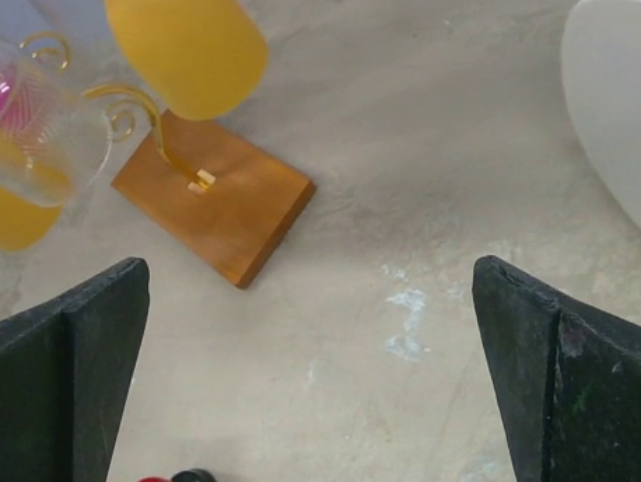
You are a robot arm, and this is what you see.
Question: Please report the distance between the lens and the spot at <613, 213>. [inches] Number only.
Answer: 17

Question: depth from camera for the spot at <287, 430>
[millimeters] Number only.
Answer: 467

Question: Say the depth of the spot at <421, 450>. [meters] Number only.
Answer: 0.42

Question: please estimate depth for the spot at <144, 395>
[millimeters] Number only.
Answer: 527

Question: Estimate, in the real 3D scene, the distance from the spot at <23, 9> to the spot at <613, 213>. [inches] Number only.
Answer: 29

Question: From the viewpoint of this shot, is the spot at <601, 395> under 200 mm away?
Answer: Yes.

